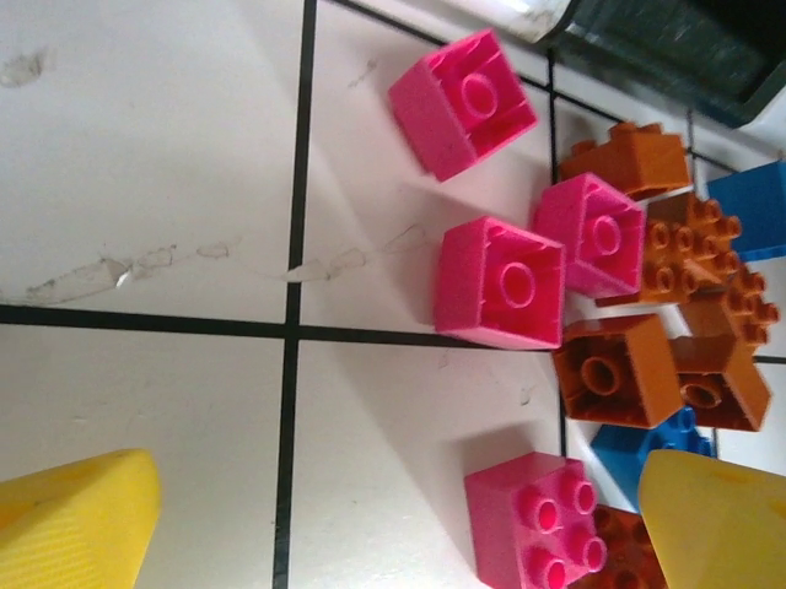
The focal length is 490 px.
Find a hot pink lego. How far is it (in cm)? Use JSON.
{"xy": [531, 502], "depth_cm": 12.9}
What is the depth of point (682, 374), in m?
0.19
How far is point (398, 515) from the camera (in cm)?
13.4
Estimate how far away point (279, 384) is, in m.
0.12
